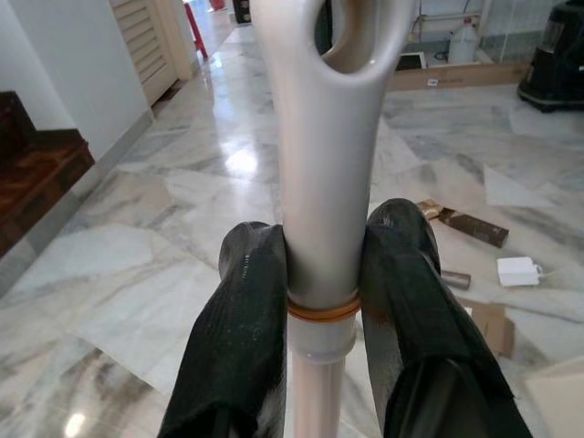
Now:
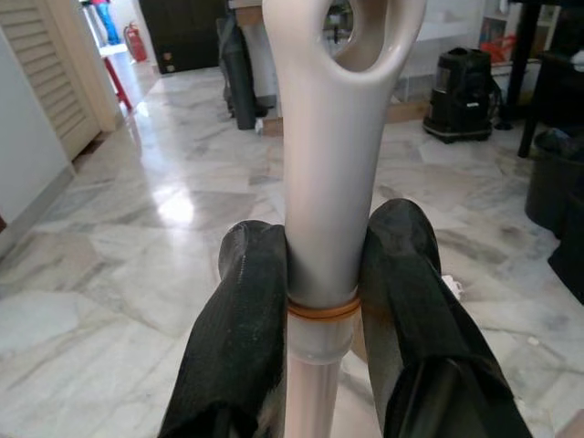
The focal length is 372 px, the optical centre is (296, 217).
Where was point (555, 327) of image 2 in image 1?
out of view
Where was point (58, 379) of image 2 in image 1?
[134, 304]
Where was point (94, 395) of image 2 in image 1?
[163, 324]
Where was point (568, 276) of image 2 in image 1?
out of view
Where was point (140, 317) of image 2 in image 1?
[206, 259]
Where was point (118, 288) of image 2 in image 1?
[188, 230]
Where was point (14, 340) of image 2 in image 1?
[99, 265]
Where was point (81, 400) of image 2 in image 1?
[153, 326]
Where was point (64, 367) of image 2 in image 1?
[139, 295]
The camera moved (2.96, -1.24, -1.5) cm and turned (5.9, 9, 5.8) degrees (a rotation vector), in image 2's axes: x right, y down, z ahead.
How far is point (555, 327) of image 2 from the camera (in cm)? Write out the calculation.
In image 1: out of view, so can't triangulate
Estimated depth ~ 95.9 cm
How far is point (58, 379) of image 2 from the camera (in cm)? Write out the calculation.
In image 1: (134, 304)
Lens distortion: small
Corrected for the turn = (134, 304) rotated by (-5.9, -9, -5.8) degrees = (65, 377)
Parallax in x = 65 - 58 = 7 px, too small to triangulate
Estimated depth ~ 97.6 cm
